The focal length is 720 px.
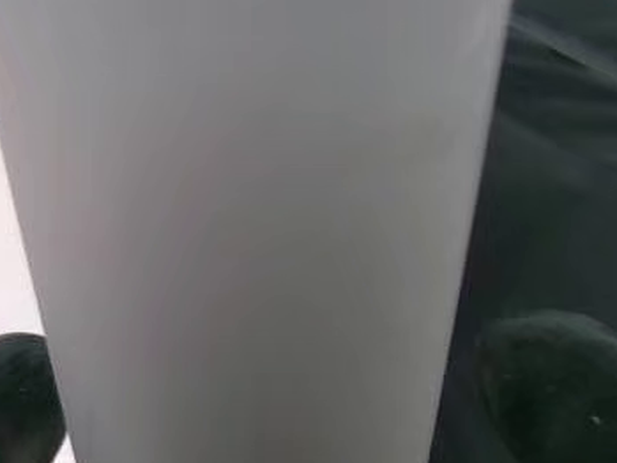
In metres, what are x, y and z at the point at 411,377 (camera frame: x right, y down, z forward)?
(0.009, 0.014, 0.067)

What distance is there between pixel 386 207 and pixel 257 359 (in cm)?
1.6

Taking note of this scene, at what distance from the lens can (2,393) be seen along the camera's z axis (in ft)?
0.23

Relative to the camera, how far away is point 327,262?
0.181 ft

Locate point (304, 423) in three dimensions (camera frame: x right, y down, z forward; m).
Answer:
(0.000, 0.017, 0.061)

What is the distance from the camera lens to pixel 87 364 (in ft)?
0.20

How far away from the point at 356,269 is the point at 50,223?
0.083 ft

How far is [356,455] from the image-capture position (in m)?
0.07

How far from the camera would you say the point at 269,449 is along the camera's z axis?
0.200ft

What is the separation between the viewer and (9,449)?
6.8 cm

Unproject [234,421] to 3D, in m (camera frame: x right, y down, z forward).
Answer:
(-0.006, 0.016, 0.059)

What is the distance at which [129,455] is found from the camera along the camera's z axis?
0.06 meters

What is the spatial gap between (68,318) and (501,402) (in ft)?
0.19

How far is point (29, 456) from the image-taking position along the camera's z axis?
0.233ft

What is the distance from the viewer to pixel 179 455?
6.0 cm
